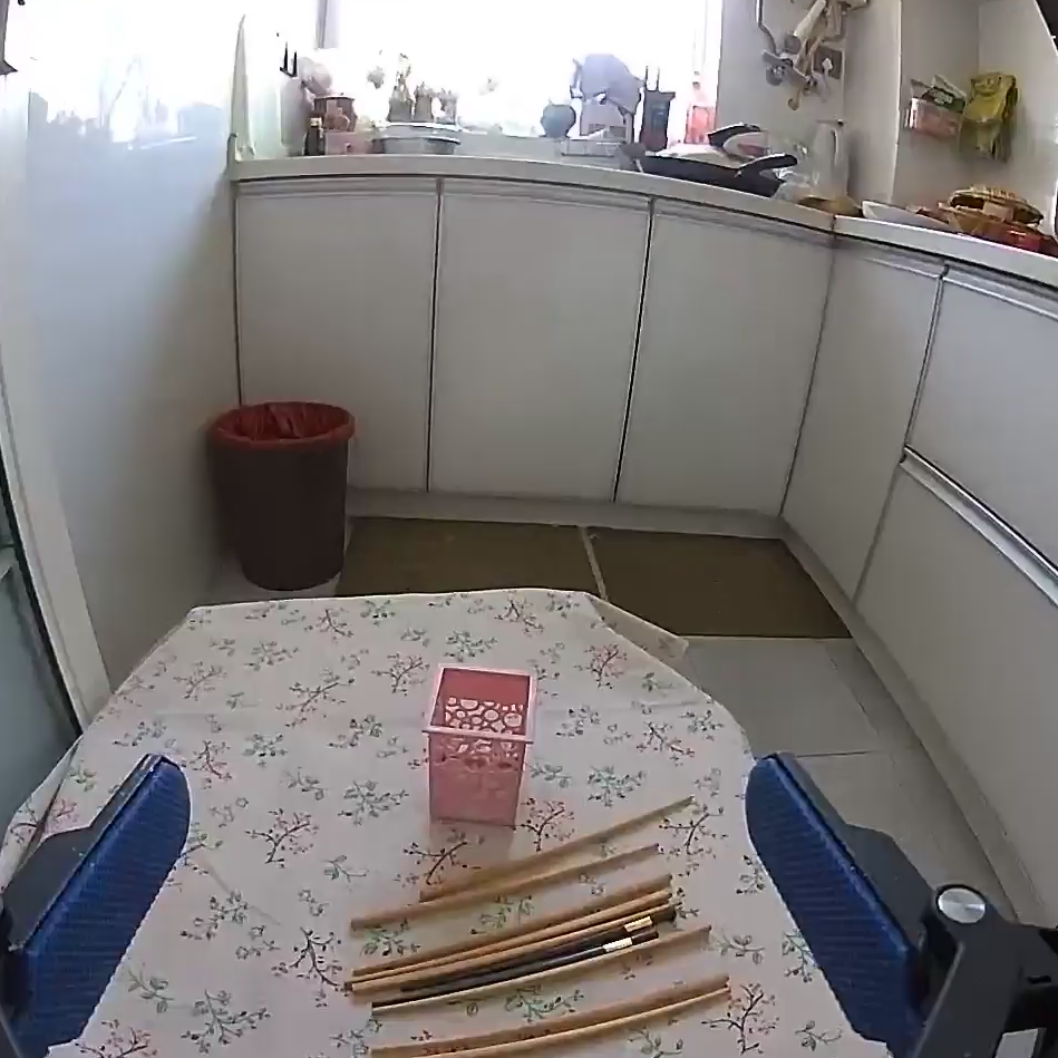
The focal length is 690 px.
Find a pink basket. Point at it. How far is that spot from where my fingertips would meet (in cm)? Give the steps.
Where the fingertips would meet: pixel (470, 751), depth ≈ 13.1 cm
Pink basket: pixel (481, 710), depth ≈ 53.2 cm
Forward = object depth - fingertip depth = 53.2 - 13.1 = 40.1 cm
Right of the fingertips ≈ 0.7 cm
Down from the fingertips ≈ 7.3 cm
Straight-line distance = √(forward² + right² + down²) = √(40.1² + 0.7² + 7.3²) = 40.8 cm
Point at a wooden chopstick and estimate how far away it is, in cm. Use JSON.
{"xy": [653, 1007], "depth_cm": 37.1}
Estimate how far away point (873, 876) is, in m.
0.075
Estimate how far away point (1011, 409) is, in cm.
69.9
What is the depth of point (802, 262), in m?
1.169
